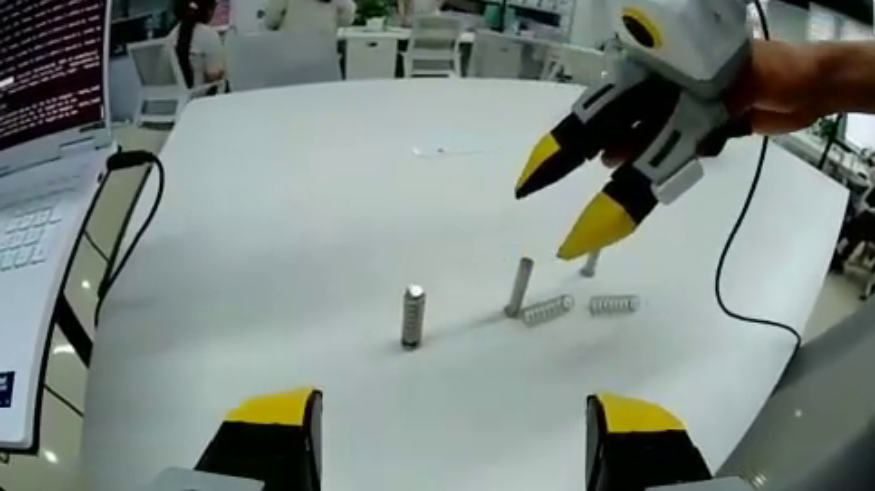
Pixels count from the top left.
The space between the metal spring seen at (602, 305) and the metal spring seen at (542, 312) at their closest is 1.5 cm.
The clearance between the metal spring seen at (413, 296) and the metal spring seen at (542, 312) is 9.4 cm.
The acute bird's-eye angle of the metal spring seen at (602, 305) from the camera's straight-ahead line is 83°.
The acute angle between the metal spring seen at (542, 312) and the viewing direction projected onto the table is 70°.
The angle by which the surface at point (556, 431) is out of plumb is 90°.
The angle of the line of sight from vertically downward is 54°.
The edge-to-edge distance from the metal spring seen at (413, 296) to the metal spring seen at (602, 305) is 16.3 cm.
